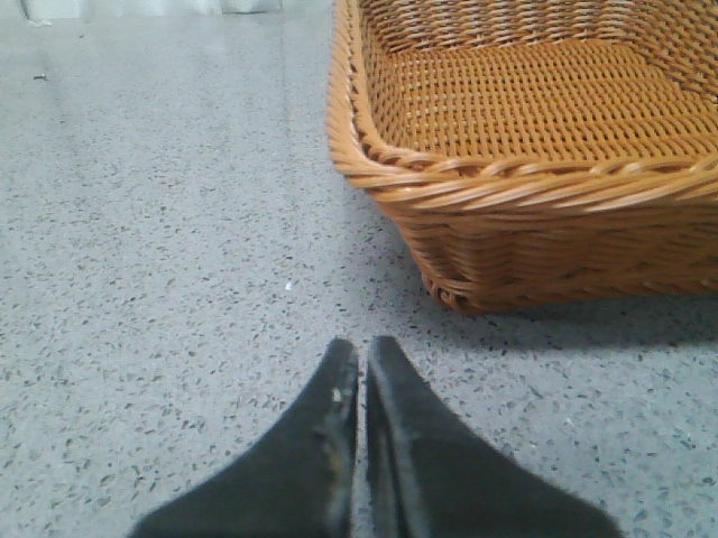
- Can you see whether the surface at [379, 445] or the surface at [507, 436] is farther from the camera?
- The surface at [507, 436]
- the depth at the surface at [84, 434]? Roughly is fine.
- 16 cm
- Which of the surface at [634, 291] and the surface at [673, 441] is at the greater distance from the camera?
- The surface at [634, 291]
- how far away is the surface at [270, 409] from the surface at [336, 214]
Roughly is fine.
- 11 cm
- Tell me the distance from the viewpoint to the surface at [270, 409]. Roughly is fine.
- 17 cm
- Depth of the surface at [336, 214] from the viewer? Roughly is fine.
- 25 cm
